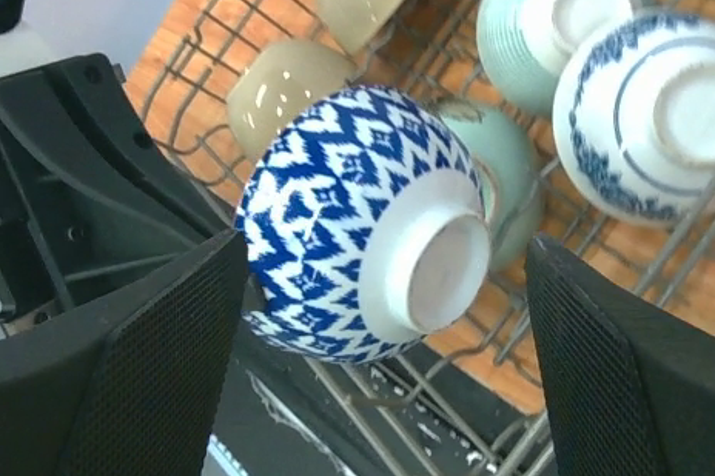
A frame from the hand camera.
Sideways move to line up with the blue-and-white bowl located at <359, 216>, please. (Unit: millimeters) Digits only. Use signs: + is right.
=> -11
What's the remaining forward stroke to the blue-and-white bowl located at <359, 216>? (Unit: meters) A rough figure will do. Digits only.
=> 0.05
